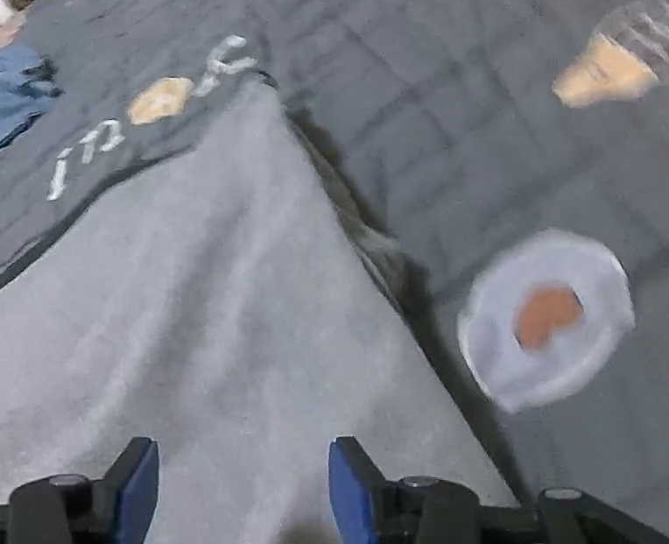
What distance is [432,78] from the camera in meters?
0.357

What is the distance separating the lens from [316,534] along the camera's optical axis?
0.196 metres

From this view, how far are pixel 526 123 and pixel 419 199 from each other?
65 millimetres

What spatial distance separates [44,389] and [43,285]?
84 mm

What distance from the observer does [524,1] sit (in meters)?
0.363

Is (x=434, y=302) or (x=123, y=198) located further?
(x=123, y=198)

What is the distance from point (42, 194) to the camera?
1.648ft

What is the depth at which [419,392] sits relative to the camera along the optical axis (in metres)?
0.206

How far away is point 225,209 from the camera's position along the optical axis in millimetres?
299

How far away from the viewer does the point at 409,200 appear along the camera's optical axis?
30.4cm

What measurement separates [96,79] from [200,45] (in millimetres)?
152

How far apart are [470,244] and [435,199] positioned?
0.037m

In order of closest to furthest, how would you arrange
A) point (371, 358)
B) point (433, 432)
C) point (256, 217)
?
point (433, 432), point (371, 358), point (256, 217)

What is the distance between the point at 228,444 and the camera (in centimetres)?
24.0

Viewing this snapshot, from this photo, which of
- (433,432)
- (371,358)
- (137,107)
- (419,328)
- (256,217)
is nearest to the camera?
(433,432)

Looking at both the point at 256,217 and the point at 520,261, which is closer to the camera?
the point at 520,261

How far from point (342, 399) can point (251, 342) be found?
0.165 ft

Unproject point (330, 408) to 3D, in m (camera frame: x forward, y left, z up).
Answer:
(0.222, 0.001, -0.047)

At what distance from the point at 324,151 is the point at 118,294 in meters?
0.138

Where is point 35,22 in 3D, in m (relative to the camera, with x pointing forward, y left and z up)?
(1.088, 0.556, 0.487)

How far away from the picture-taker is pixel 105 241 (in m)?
0.349

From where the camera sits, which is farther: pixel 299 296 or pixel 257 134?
pixel 257 134

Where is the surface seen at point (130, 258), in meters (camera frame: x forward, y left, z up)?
(0.323, 0.104, 0.007)
